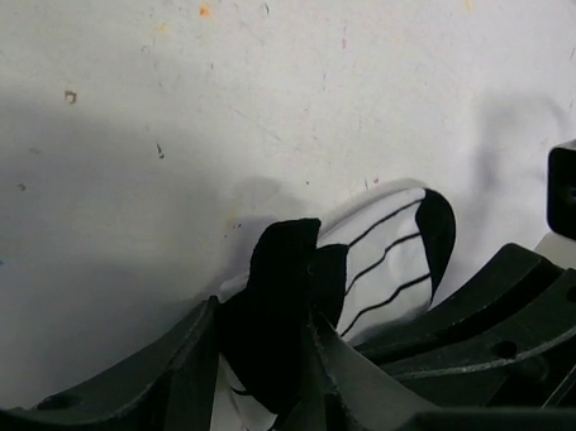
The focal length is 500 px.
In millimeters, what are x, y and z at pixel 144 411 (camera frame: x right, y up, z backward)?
(-22, -30, -73)

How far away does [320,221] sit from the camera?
18.2 centimetres

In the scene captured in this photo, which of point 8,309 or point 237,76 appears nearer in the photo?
point 8,309

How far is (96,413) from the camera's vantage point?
6.4cm

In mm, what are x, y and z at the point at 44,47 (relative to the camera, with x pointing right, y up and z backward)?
(-52, 36, -107)

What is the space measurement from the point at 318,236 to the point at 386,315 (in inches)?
1.74

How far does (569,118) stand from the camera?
354 mm

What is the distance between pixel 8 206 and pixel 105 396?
54 mm

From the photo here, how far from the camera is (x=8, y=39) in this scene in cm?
10.2

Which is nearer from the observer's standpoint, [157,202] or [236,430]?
[157,202]

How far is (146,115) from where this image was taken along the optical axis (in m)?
0.126

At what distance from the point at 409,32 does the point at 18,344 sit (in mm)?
175

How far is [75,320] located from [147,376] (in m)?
0.045

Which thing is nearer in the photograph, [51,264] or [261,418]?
[51,264]

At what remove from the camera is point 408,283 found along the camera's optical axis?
200 millimetres

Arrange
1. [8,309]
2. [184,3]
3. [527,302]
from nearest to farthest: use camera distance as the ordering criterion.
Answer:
[8,309] < [184,3] < [527,302]

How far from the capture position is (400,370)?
165 millimetres

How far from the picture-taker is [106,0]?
4.54 inches

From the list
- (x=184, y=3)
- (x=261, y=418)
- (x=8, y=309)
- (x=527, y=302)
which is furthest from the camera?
(x=527, y=302)

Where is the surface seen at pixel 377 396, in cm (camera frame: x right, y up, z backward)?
(1.4, -2.9, -7.8)

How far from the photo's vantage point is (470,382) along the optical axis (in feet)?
0.535

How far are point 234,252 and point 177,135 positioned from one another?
41mm
